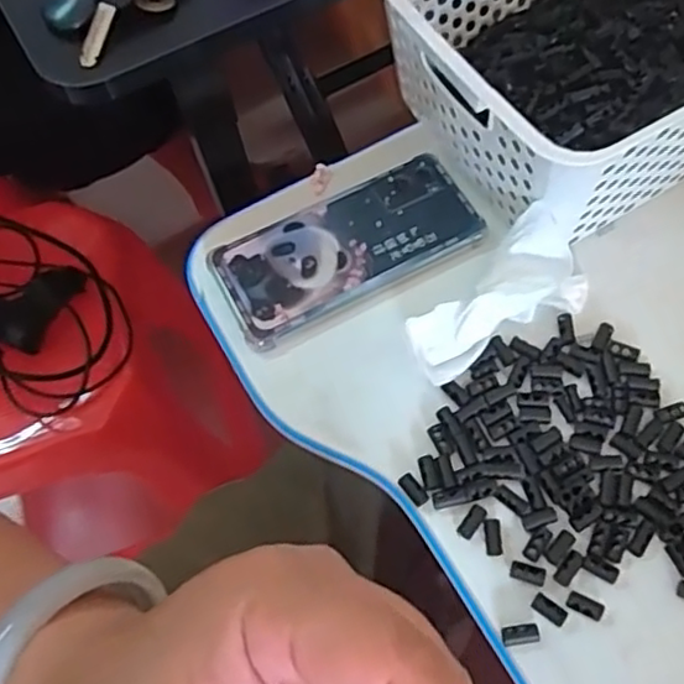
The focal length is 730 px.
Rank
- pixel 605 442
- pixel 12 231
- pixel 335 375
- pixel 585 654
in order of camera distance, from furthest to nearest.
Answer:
pixel 12 231 > pixel 335 375 > pixel 605 442 > pixel 585 654

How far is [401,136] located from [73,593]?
0.381 meters

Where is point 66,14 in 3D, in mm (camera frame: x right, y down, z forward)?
(-159, -191, 444)

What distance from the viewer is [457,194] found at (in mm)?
474

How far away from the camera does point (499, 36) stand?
514 mm

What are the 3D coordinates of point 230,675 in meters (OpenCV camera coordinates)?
(-0.024, 0.073, 0.164)

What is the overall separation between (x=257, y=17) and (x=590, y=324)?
0.885 feet

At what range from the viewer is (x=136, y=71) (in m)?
0.426

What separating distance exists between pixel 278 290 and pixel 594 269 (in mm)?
198

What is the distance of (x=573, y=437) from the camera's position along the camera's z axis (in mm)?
399

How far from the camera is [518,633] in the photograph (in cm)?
35.7

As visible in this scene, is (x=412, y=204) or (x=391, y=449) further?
(x=412, y=204)

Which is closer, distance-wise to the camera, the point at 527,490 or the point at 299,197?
the point at 527,490

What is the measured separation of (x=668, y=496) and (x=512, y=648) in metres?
0.116

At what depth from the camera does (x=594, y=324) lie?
0.428 metres

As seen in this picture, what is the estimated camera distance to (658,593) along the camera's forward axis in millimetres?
361

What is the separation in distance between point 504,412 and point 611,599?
0.112 metres

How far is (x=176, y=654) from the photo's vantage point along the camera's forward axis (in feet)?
0.562

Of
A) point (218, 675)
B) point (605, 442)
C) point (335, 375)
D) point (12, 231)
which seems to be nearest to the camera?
point (218, 675)

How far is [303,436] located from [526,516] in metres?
0.132

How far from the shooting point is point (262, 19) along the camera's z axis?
441 mm

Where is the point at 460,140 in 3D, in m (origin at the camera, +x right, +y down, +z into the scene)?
(0.074, -0.124, 0.443)

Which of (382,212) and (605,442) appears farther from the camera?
(382,212)
